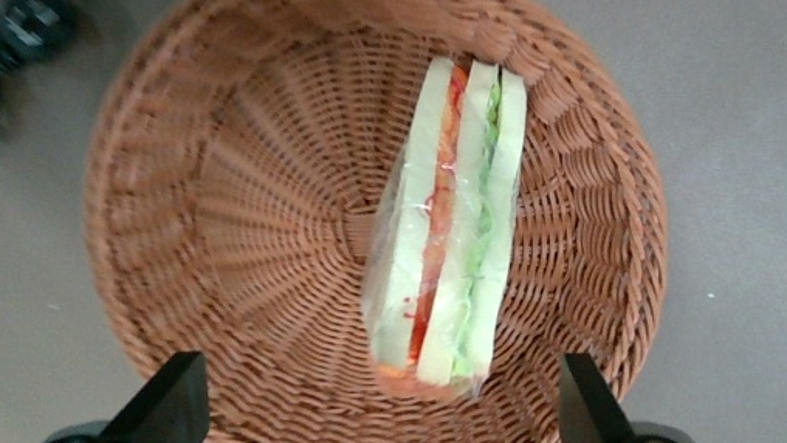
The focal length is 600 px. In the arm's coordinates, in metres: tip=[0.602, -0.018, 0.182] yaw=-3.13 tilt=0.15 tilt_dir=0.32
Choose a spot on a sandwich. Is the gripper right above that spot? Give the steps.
Sandwich: pixel (450, 230)
Going straight down, the gripper lands at: (425, 268)
Gap right in the picture ≈ 0.007 m
Gap up in the picture ≈ 0.011 m
Picture right, in the arm's axes = (cos(yaw), sin(yaw)) = (cos(-3.13), sin(-3.13)) = (-1.000, -0.012)
Picture up, in the arm's axes = (-sin(yaw), cos(yaw)) = (0.012, -1.000)
Move = gap right · picture right + gap up · picture up = 0.007 · (-1.000, -0.012) + 0.011 · (0.012, -1.000) = (-0.007, -0.011) m
New position = tip + move = (0.602, -0.018) + (-0.007, -0.011) = (0.595, -0.029) m
Distance to move = √((-0.007)² + (-0.011)²) = 0.013 m
Lined up (within 0.02 m)? 0.013 < 0.02, so yes
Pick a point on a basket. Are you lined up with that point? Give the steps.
Basket: pixel (230, 129)
Going straight down, the gripper lands at: (425, 268)
Gap right in the picture ≈ -0.126 m
Gap up in the picture ≈ 0.038 m
Picture right, in the arm's axes = (cos(yaw), sin(yaw)) = (cos(-3.13), sin(-3.13)) = (-1.000, -0.012)
Picture up, in the arm's axes = (-sin(yaw), cos(yaw)) = (0.012, -1.000)
Move = gap right · picture right + gap up · picture up = -0.126 · (-1.000, -0.012) + 0.038 · (0.012, -1.000) = (0.126, -0.036) m
New position = tip + move = (0.602, -0.018) + (0.126, -0.036) = (0.728, -0.054) m
Distance to move = √(0.126² + (-0.036)²) = 0.131 m
Lined up (within 0.02 m)? 0.131 ≥ 0.02, so no
